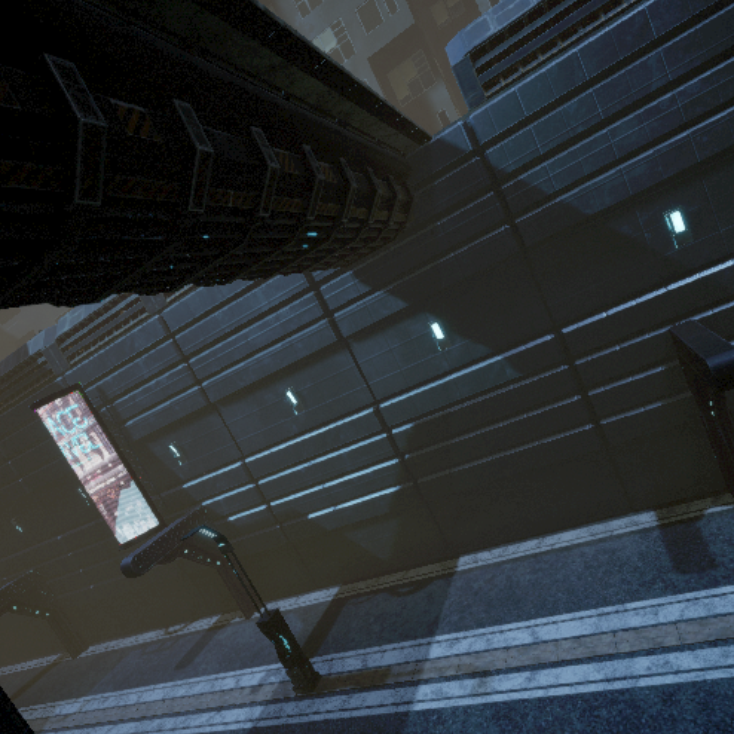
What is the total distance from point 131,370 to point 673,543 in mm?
18719

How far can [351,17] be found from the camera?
1033 inches

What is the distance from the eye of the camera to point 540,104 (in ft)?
37.9

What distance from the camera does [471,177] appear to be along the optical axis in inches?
493

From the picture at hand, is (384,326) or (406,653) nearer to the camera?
(406,653)

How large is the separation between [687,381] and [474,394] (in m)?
5.58

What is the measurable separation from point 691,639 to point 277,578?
1497 centimetres

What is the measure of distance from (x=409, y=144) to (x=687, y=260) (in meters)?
7.67

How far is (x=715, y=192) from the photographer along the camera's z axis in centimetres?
1072

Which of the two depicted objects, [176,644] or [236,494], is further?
[176,644]

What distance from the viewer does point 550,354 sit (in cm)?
1282

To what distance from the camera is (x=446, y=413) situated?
14.4 metres

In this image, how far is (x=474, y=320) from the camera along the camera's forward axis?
44.6ft

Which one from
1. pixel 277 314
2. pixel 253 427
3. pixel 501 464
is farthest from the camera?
pixel 253 427

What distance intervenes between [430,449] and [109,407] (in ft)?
42.9

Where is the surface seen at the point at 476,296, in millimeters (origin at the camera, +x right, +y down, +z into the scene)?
(3155, -1975, 13425)

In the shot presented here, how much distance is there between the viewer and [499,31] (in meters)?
12.0

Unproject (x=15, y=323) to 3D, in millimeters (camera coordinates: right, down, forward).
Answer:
(-28310, -3375, 41865)

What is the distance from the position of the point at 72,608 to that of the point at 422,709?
21.9m

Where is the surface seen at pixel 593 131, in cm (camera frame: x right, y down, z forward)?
(553, -567, 1141)

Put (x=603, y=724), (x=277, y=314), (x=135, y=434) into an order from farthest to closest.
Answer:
(x=135, y=434), (x=277, y=314), (x=603, y=724)

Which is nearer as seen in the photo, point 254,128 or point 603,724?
point 254,128

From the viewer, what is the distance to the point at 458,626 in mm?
12373
